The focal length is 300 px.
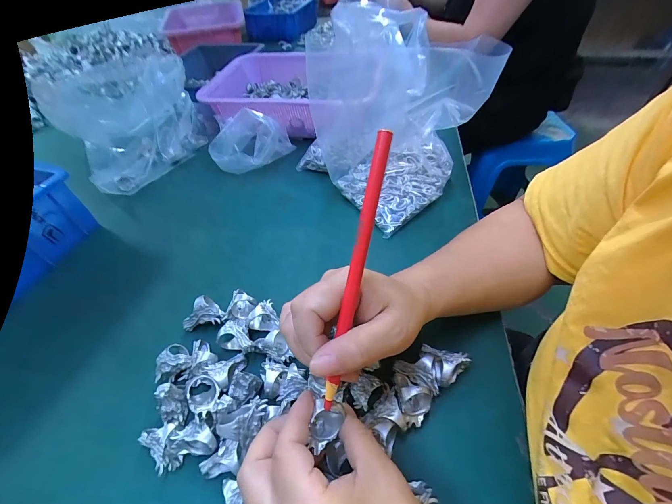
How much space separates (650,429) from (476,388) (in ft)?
0.406

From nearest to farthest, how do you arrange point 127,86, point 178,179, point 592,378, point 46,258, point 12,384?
point 592,378
point 12,384
point 46,258
point 178,179
point 127,86

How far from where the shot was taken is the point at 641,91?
1430mm

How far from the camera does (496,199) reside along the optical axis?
1.226m

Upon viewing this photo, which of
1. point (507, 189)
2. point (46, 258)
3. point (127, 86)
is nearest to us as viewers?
point (46, 258)

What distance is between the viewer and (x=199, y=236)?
1.335 ft

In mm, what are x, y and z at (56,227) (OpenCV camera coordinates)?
(-353, -31, 376)

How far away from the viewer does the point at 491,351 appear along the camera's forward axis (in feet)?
0.903

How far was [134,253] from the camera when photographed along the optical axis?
0.398 metres

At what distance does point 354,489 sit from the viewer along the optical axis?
0.500ft

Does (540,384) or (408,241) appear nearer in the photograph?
(540,384)

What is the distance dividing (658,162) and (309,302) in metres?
0.211

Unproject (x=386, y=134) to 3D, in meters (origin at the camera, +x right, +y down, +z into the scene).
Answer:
(0.027, -0.064, 0.162)

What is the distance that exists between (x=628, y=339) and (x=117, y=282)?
47.2 centimetres

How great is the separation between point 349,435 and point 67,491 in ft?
0.739

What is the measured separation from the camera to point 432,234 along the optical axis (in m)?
0.376

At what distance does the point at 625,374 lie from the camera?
6.29 inches

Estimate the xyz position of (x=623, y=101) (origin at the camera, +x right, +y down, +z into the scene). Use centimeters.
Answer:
(137.2, -71.7, 142.5)

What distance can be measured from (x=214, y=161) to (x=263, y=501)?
463 millimetres

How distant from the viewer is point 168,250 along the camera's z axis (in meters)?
0.399

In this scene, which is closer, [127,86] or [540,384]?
[540,384]

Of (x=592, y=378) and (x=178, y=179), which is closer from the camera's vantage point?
(x=592, y=378)

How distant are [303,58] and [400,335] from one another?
0.572m
